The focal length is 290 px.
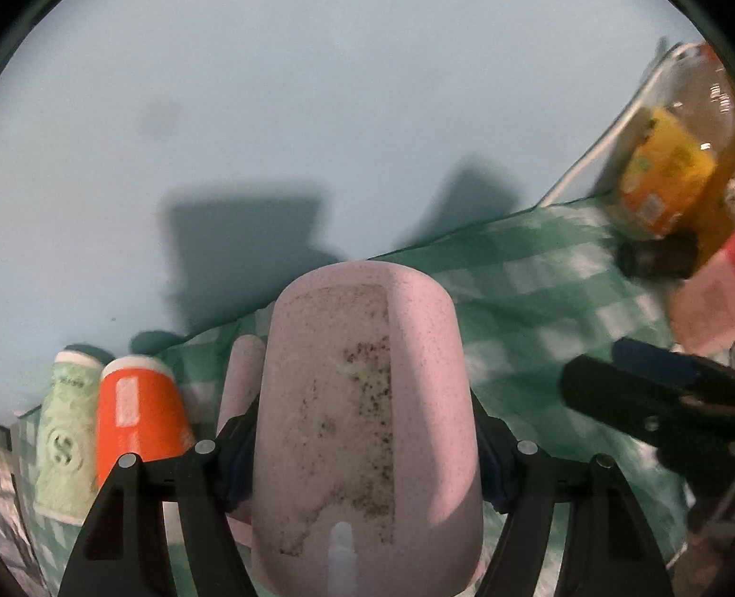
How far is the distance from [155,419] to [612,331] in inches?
12.93

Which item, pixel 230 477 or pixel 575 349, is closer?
pixel 230 477

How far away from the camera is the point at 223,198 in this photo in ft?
0.404

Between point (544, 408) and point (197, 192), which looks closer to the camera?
point (197, 192)

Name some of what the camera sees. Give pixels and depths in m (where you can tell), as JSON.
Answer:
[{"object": "green checked cloth", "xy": [533, 300], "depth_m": 0.197}, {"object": "orange cup", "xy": [134, 414], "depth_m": 0.111}, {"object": "pale green cup", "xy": [68, 428]}, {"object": "pink speckled cup", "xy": [367, 419], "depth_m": 0.063}]

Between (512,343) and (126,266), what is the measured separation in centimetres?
24.9

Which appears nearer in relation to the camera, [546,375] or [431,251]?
[546,375]

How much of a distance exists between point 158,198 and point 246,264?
0.072 m

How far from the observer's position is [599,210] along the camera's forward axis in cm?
24.0

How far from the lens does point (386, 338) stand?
7.3cm

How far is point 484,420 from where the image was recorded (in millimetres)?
81

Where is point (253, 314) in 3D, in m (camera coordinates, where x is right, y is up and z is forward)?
(-0.085, -0.011, 0.205)

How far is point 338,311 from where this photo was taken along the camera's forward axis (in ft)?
0.262

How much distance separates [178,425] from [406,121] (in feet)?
0.672

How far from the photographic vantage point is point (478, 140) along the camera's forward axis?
14.6cm

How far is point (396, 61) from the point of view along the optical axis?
0.308ft

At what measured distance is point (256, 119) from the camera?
0.097 meters

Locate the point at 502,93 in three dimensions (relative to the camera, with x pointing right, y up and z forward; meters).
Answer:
(0.075, 0.114, 0.119)
